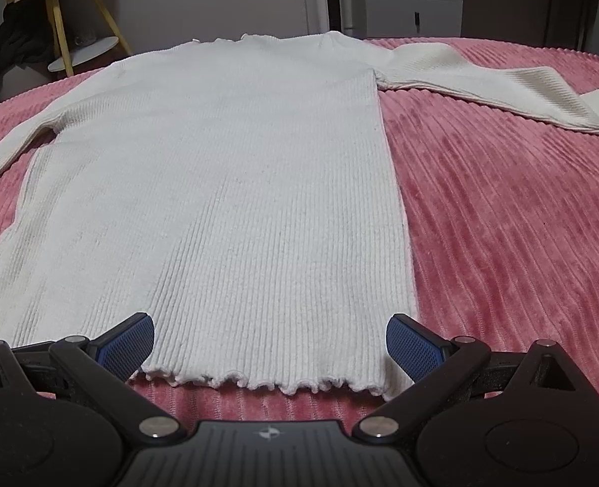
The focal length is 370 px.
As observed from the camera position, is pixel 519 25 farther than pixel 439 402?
Yes

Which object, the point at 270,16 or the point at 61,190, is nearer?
the point at 61,190

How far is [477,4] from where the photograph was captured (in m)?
1.442

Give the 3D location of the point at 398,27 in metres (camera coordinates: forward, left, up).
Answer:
(1.231, -0.394, 0.816)

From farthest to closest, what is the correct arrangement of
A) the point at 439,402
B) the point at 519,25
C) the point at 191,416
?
1. the point at 519,25
2. the point at 191,416
3. the point at 439,402

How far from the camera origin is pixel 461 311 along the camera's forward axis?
0.211m

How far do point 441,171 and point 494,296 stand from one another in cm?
11.7

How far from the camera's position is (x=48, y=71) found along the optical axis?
142.4 centimetres

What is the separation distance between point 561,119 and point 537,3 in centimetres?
179.2

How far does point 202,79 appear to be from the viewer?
42.5 centimetres

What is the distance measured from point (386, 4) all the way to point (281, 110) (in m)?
1.146

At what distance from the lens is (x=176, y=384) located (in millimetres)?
192

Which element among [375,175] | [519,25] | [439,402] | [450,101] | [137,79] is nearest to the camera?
[439,402]

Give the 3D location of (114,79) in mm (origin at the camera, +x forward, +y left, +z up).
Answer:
(460, 266, 238)

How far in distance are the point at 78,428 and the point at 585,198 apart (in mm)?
365

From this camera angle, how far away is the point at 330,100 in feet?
1.188

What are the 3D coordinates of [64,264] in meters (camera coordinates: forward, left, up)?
(0.251, 0.182, -0.018)

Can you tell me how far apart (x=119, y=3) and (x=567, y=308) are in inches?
81.74

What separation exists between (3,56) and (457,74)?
6.312ft

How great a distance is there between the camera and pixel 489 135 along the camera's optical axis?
31.6cm

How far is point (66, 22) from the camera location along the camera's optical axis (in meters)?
1.428

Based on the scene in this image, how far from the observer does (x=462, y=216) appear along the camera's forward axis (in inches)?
10.04
